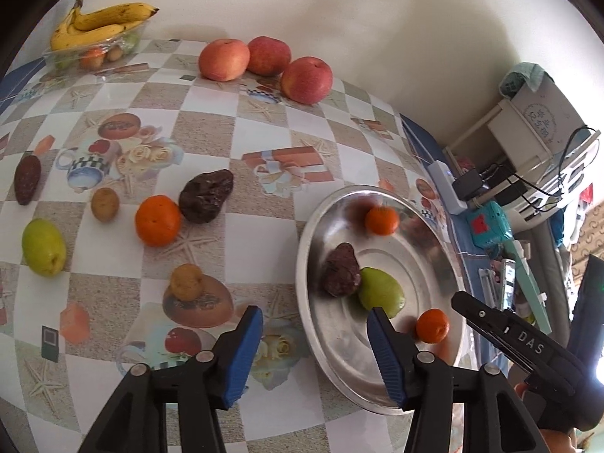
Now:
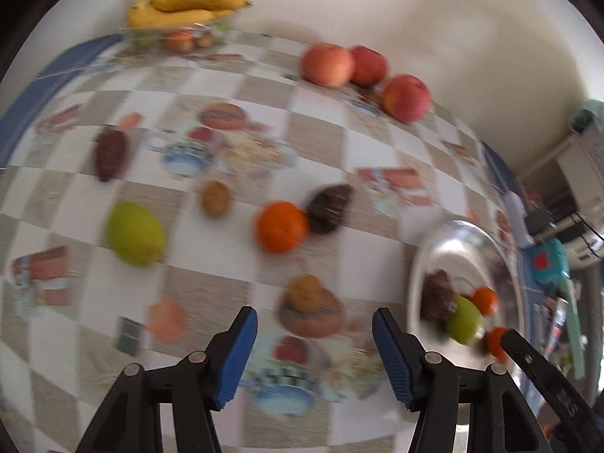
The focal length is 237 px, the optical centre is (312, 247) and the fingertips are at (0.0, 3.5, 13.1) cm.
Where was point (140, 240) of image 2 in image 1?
[44, 251]
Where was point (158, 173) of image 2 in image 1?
[64, 189]
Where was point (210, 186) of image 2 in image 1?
[97, 194]
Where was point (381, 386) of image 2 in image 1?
[289, 374]
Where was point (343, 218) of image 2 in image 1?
[223, 204]
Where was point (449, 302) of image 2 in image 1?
[353, 274]
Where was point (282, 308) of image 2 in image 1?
[167, 300]
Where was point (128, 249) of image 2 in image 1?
[37, 262]
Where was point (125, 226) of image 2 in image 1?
[32, 241]
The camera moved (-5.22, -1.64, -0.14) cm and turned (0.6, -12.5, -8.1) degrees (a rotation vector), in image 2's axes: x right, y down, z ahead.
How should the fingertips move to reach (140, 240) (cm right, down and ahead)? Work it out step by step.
Match in image 1: (44, 251)
Lens distortion: too large to triangulate
Depth by eye ≈ 11.7 cm
Right of the camera ≈ -10.4 cm
Down from the camera ≈ -0.5 cm
Offset = (right, down, depth) − fingertips = (-10.4, -0.5, 11.7) − (0.0, 3.5, 13.1) = (-10.4, -4.0, -1.4) cm
If I closed now, would that point be between the fingertips? no
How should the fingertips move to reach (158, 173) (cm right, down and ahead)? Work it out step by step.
Match in image 1: (64, 189)
Lens distortion: too large to triangulate
Depth by eye ≈ 16.4 cm
Right of the camera ≈ -13.1 cm
Down from the camera ≈ -6.4 cm
Offset = (right, down, depth) − fingertips = (-13.1, -6.4, 16.4) − (0.0, 3.5, 13.1) = (-13.1, -9.9, 3.3) cm
If I closed now, would that point be between the fingertips? no
